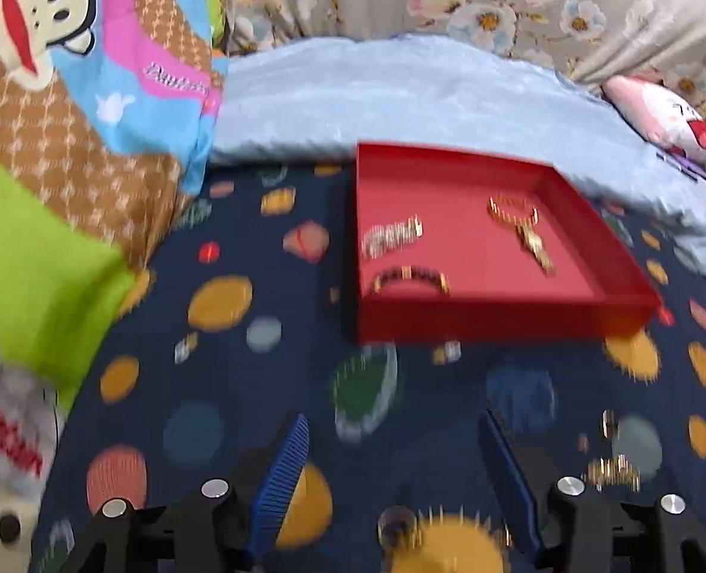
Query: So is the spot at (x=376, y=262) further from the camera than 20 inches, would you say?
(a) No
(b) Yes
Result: a
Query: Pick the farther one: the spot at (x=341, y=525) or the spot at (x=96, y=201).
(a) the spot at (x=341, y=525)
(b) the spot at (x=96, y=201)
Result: b
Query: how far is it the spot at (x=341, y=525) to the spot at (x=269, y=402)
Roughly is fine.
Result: 3 inches
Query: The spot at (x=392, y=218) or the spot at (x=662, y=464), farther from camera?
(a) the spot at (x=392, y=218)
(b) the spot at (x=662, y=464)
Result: a
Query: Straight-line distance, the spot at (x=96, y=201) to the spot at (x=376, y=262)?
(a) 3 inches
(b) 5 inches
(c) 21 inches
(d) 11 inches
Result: d
